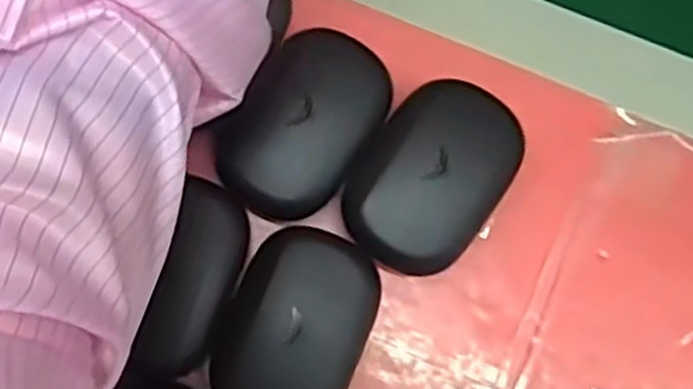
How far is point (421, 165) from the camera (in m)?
0.337
